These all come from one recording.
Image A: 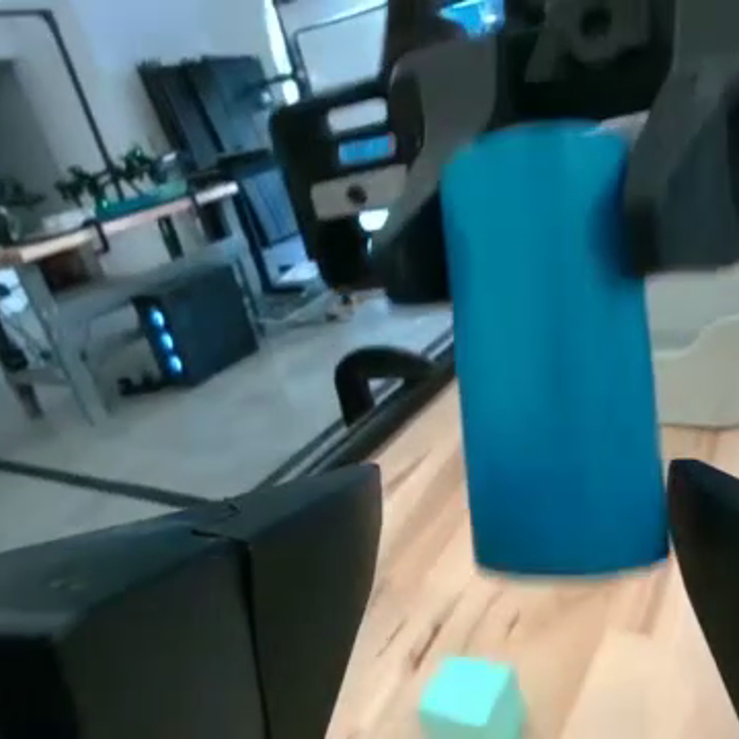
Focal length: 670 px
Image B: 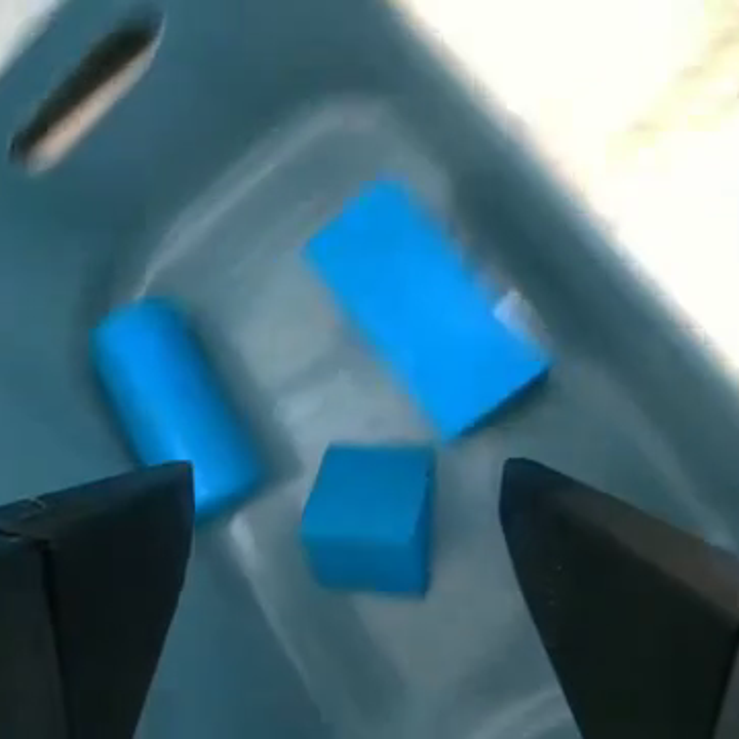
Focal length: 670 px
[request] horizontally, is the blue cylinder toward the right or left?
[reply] left
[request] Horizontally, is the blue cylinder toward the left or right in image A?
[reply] right
